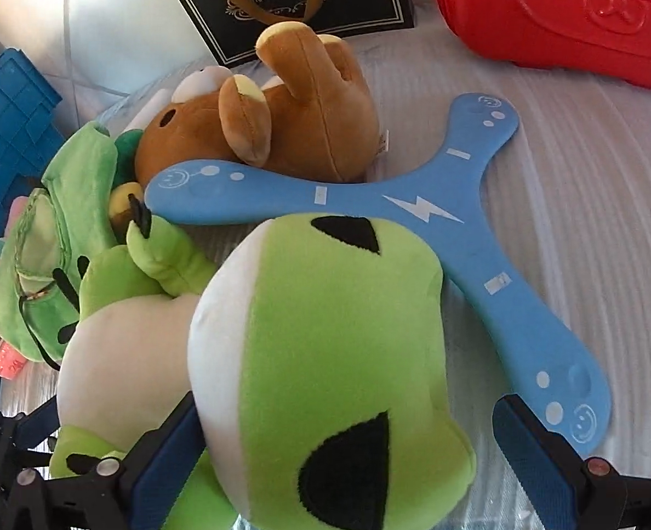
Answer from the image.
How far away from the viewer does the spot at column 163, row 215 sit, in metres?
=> 0.144 metres.
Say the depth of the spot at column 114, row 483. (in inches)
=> 2.2 inches.
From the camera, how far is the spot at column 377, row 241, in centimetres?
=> 10.4 centimetres.
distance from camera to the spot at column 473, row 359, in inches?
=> 5.6 inches.
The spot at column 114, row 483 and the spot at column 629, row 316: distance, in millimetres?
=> 221 millimetres.
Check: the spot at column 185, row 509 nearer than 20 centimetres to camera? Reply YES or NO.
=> YES.
